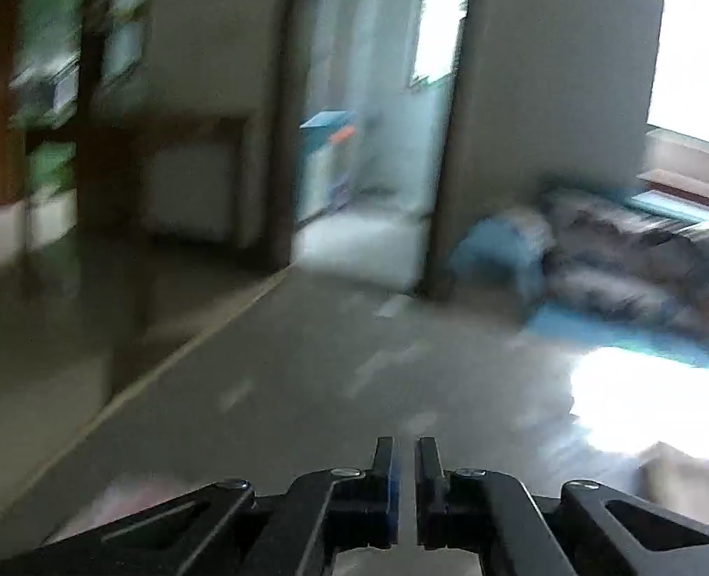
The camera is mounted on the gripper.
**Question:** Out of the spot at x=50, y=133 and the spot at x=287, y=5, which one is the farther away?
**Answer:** The spot at x=287, y=5

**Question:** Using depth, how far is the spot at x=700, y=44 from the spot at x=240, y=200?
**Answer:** 256cm

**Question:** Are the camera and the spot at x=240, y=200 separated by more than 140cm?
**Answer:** Yes

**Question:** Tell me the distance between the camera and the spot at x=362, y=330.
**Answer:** 60cm

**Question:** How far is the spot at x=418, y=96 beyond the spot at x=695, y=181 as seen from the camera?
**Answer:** 201cm

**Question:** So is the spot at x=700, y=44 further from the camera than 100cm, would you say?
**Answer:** Yes

